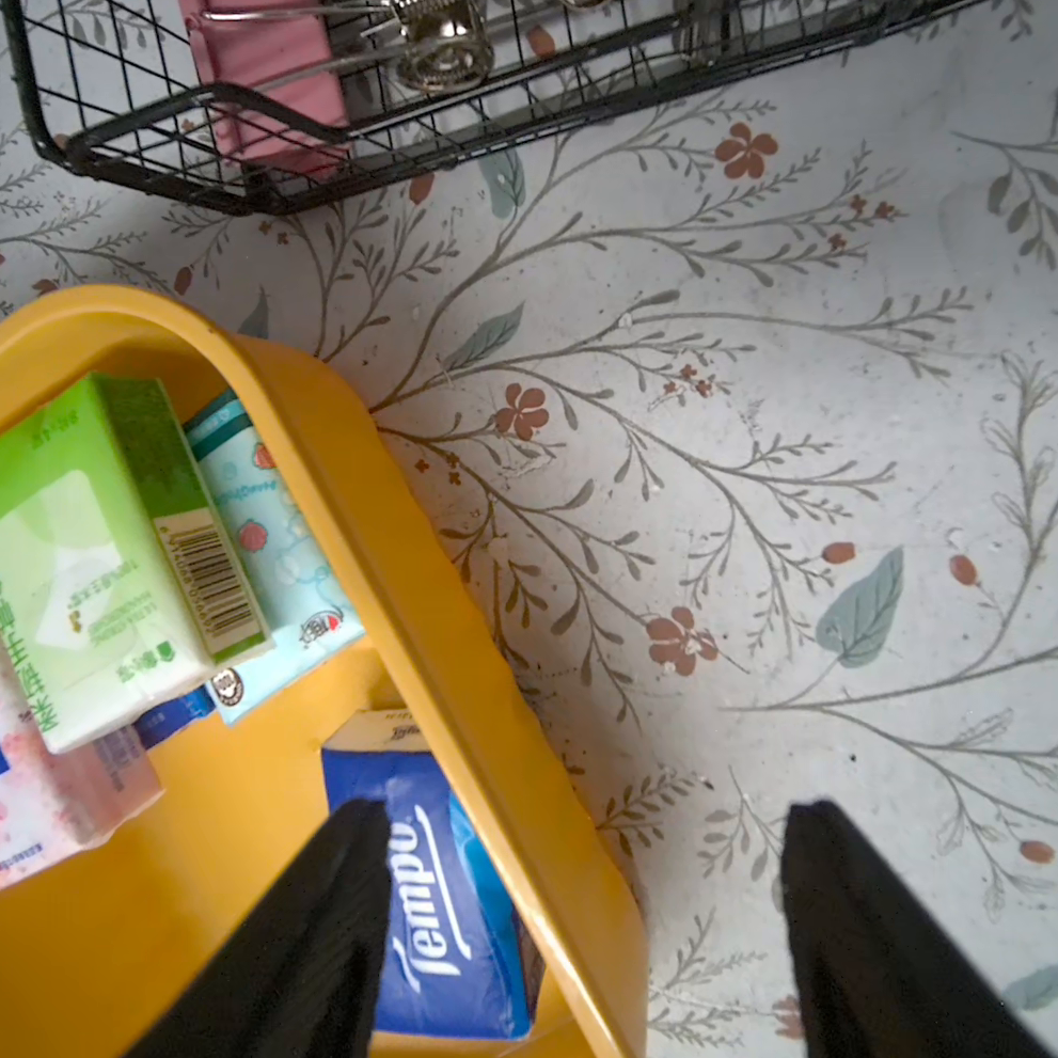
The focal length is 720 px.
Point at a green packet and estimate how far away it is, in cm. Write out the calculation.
Location: (103, 554)
Endpoints: (37, 411), (164, 700)
Apparent size = √((164 − 37)² + (700 − 411)²) = 316 px
Physical size ≈ 7.3 cm
Depth = focal length × physical size / apparent size = 720 × 7.3 / 316 = 16.6 cm
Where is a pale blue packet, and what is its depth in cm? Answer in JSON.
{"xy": [309, 612], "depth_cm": 19.9}
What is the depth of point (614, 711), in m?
0.215
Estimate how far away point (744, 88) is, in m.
0.197
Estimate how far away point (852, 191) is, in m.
0.193
